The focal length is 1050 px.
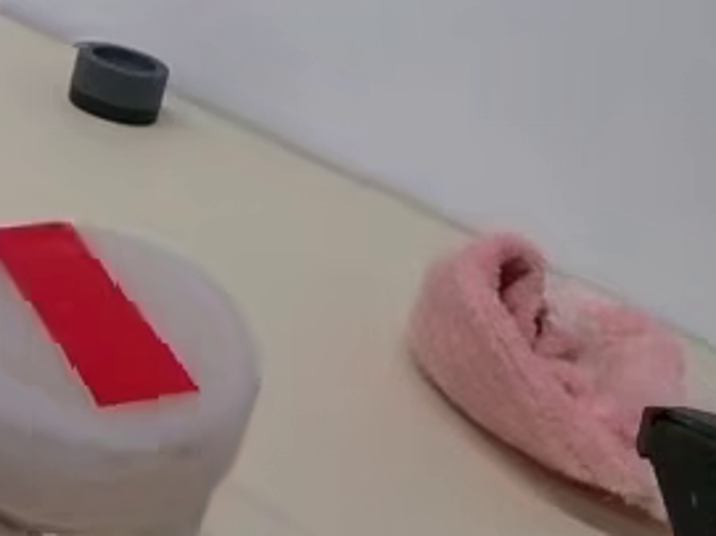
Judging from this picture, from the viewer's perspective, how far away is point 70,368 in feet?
0.37

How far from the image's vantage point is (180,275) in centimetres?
13.1

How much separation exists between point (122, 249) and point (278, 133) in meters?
0.63

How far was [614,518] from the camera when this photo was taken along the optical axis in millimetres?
462

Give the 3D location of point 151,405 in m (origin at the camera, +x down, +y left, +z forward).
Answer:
(0.016, 0.023, 0.114)

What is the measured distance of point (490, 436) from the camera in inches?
19.14

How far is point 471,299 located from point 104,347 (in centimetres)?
35.5

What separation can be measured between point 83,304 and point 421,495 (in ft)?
1.04

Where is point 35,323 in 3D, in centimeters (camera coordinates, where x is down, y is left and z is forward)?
(0.6, 3.7, 11.7)

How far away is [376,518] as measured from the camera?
0.39m

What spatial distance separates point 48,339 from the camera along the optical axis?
116 millimetres

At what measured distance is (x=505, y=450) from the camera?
0.48m

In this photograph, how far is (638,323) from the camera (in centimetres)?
53.4

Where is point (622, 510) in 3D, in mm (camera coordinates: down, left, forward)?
(108, -115, 472)

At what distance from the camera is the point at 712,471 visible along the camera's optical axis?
95mm

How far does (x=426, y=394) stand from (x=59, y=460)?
0.40 m
